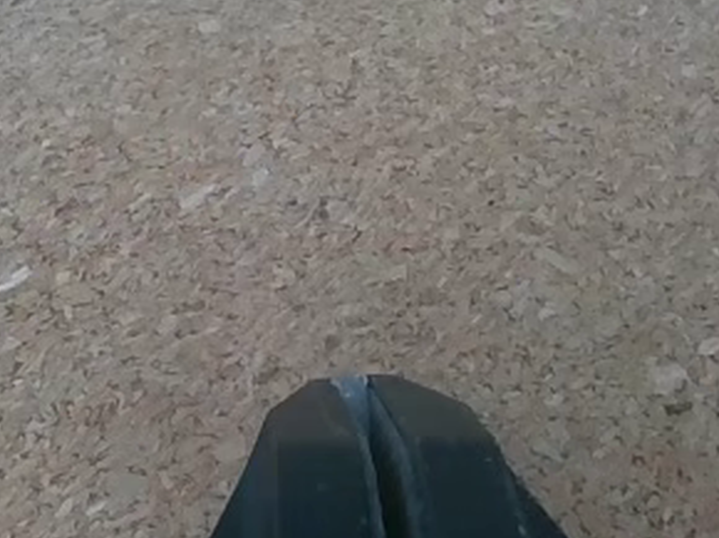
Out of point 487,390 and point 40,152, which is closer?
point 487,390

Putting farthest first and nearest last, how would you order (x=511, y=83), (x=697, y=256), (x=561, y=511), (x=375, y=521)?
(x=511, y=83) → (x=697, y=256) → (x=561, y=511) → (x=375, y=521)

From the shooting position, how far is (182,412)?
10.9 centimetres

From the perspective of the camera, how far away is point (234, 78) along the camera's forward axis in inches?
5.68

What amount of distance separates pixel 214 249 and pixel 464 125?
0.039m

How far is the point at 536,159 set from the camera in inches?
5.23

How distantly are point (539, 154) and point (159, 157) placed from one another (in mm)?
51

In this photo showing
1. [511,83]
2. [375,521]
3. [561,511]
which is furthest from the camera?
[511,83]

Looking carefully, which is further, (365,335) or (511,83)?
(511,83)

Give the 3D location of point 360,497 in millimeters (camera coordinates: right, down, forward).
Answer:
(0, 18, 78)

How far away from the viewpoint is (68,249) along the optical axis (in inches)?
4.89

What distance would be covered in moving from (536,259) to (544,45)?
4.0 cm

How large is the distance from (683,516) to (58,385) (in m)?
0.069

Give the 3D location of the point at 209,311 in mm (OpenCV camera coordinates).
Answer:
(-18, 5, 118)

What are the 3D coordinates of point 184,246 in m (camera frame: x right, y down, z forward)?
(-0.022, -0.003, 0.124)

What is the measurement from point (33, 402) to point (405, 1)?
8.5cm

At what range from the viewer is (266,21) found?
0.501ft

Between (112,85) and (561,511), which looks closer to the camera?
(561,511)

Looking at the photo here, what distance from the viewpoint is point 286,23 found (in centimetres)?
15.2

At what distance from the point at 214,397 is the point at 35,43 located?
2.83 inches

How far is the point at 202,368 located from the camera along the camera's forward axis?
0.369 ft

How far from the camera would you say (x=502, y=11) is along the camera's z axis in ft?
0.502

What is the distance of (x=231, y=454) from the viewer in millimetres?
106
